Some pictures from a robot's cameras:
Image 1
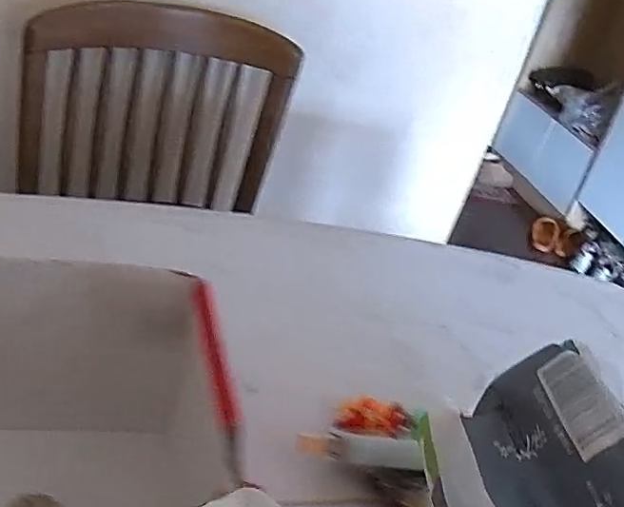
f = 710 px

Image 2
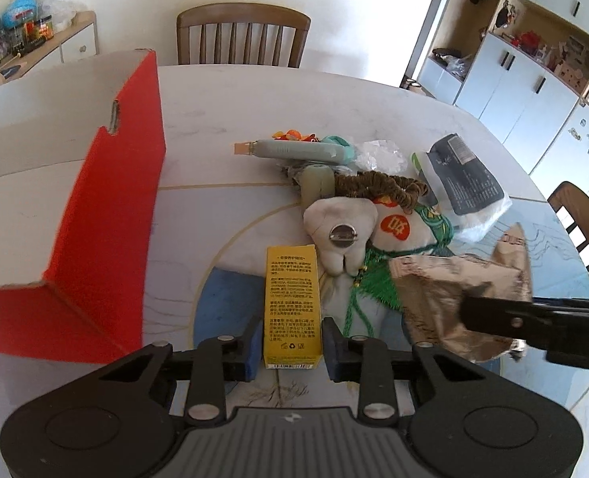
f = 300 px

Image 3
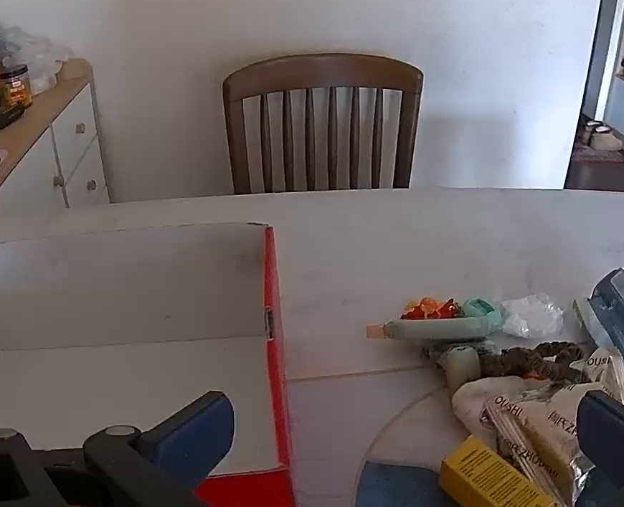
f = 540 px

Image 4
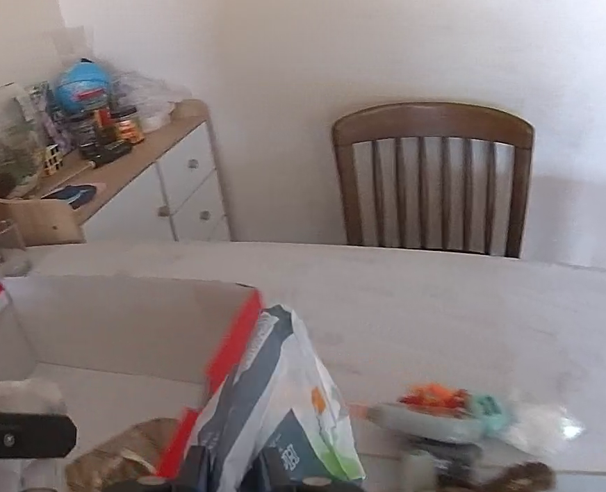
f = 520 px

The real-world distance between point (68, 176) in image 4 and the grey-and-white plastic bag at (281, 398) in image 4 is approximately 1.00 metres.
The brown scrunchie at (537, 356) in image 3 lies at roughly 0.34 metres from the camera.
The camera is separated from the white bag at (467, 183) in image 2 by 0.26 metres.
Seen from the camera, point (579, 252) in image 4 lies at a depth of 1.25 metres.
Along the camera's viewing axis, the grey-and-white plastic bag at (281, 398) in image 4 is 0.13 metres out.
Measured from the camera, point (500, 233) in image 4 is 1.20 metres away.
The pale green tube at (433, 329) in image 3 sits 0.41 metres from the camera.
